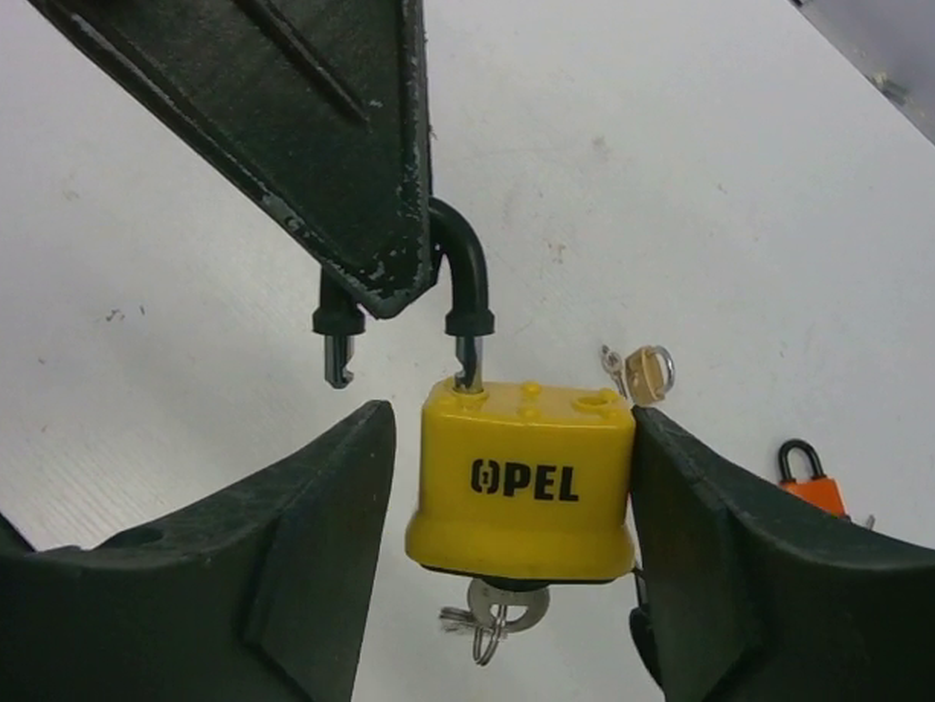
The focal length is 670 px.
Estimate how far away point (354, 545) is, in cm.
11.3
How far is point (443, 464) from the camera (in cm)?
13.1
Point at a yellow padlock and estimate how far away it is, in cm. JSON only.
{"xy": [528, 443], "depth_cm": 12.9}
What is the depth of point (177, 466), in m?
0.379
